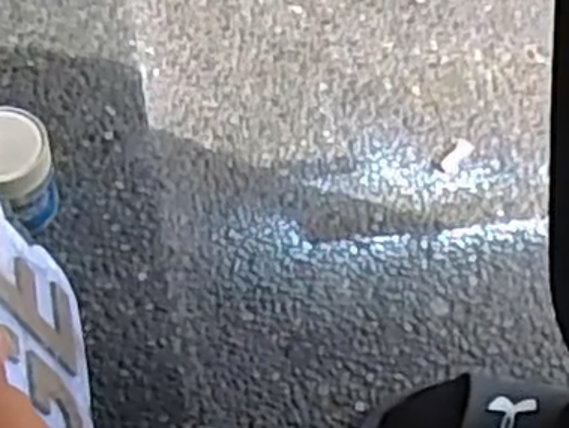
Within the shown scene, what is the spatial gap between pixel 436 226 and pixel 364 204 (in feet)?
0.199

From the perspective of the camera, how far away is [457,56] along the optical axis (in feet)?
3.173

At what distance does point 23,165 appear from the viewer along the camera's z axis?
0.649m

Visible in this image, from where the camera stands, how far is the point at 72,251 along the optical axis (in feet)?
2.299

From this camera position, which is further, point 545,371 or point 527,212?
point 527,212

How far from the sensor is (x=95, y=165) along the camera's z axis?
752 mm

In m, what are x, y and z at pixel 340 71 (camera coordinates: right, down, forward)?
(0.049, -0.127, 0.939)

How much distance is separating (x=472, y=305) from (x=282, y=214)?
0.167 meters

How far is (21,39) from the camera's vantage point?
32.07 inches

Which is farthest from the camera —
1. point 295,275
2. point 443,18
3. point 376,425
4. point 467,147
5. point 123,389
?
point 443,18

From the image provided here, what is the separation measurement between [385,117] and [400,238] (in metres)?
0.127

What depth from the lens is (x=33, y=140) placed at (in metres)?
0.666

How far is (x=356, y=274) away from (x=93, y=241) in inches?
8.70

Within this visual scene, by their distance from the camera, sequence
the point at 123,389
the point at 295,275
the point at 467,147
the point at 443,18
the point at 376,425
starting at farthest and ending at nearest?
the point at 443,18, the point at 467,147, the point at 295,275, the point at 376,425, the point at 123,389

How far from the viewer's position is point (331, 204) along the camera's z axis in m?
0.853

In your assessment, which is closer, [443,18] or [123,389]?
[123,389]

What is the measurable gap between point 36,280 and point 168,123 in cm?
35.8

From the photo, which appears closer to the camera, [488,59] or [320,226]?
[320,226]

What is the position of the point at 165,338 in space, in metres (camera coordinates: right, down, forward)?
(-0.079, 0.084, 0.677)

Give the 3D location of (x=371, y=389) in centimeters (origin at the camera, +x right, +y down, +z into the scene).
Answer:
(6.5, 13.1, 76.1)

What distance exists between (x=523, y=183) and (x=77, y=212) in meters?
0.386

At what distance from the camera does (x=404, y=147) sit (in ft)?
2.952

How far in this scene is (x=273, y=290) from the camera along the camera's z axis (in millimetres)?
801
